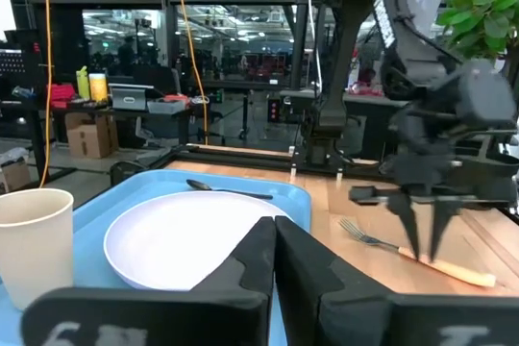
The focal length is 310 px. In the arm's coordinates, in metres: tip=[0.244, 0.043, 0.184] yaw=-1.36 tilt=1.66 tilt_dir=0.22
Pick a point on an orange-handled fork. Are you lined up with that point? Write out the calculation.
Orange-handled fork: at (413, 252)
Spot straight below the gripper: below the picture
Offset right in the picture ≈ 0.218 m
Offset up in the picture ≈ 0.262 m
Picture right, in the arm's axes = (cos(yaw), sin(yaw)) = (cos(-1.36), sin(-1.36)) = (0.209, -0.978)
Picture up, in the arm's axes = (-sin(yaw), cos(yaw)) = (0.978, 0.209)
Move = offset right * picture right + offset up * picture up = 0.218 * (0.209, -0.978) + 0.262 * (0.978, 0.209) = (0.302, -0.158) m
Goal = tip + move = (0.244, 0.043) + (0.302, -0.158) = (0.546, -0.115) m
Distance to move = sqrt(0.302^2 + (-0.158)^2) = 0.341 m
Lined up (within 0.02 m)? 0.341 >= 0.02, so no
